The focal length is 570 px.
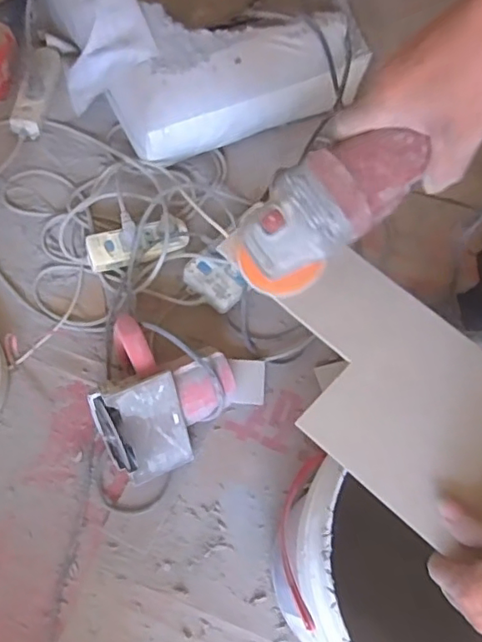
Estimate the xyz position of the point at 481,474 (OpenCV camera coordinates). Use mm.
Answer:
(189, 131, 476)

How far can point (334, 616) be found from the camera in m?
0.422

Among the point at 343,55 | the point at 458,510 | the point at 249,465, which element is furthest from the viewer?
the point at 343,55

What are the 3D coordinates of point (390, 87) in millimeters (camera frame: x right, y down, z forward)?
(93, -147, 424)

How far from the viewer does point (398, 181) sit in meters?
0.443

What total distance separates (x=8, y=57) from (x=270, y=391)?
0.726m

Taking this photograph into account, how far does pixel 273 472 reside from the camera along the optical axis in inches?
31.81

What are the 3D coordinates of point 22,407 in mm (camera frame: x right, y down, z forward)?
(-334, 138, 803)

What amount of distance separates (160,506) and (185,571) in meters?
0.095

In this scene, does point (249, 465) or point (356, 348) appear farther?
point (249, 465)

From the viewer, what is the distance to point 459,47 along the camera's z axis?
0.396 metres

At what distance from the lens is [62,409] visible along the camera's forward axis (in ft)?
2.668

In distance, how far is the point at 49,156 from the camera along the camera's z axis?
993mm

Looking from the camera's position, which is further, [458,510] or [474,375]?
[474,375]

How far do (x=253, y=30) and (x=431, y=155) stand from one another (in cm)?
60.8

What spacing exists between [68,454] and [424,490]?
20.37 inches

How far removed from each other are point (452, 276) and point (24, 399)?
0.666 metres

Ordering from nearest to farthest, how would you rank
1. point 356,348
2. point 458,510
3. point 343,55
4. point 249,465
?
point 458,510 → point 356,348 → point 249,465 → point 343,55

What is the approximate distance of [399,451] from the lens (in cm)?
47.3

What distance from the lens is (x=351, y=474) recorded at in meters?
0.459

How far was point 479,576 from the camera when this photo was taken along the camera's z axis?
0.395 metres

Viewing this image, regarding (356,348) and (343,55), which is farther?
(343,55)

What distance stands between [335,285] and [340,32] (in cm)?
60.5
